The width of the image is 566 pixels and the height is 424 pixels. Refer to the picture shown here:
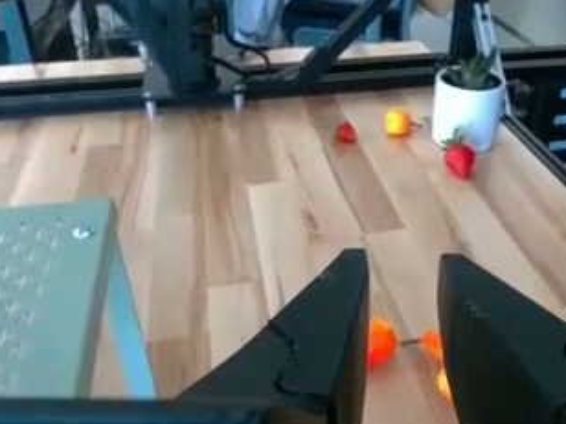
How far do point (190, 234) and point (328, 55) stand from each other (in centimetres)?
34.6

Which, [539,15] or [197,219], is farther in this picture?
[539,15]

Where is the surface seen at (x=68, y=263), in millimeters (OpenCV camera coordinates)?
(-92, 22, 270)

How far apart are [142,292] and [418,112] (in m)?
0.423

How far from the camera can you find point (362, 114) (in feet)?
2.420

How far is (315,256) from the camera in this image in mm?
512

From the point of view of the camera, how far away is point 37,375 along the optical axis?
8.64 inches

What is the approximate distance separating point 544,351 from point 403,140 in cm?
62.9

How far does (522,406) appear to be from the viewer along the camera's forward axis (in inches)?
2.58

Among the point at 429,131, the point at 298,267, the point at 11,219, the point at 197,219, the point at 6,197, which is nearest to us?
the point at 11,219

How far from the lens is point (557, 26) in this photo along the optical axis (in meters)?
3.310

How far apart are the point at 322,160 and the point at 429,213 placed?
143mm

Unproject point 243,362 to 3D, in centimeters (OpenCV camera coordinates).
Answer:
(-0.4, 1.7, 6.8)

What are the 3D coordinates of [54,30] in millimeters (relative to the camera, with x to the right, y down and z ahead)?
(-856, -688, 2306)

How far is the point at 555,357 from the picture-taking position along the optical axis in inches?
2.57

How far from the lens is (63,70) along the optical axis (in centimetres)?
87.9

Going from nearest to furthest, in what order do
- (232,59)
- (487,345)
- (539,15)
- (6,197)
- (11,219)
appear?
(487,345) → (11,219) → (6,197) → (232,59) → (539,15)

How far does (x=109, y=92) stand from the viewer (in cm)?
77.7

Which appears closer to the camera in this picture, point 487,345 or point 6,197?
point 487,345

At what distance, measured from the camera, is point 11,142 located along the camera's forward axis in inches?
27.82

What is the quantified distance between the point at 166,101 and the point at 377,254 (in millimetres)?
381

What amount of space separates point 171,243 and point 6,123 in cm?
34.4

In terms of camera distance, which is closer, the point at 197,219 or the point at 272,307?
the point at 272,307
